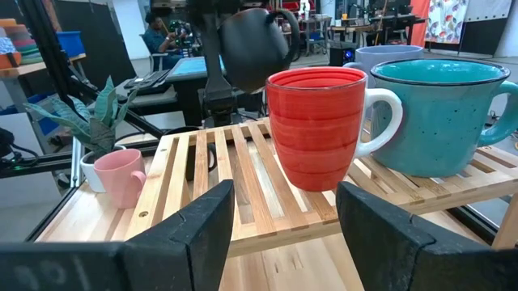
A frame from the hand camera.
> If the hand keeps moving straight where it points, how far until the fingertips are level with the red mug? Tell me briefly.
113mm.
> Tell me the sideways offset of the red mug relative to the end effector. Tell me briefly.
32mm right or so.
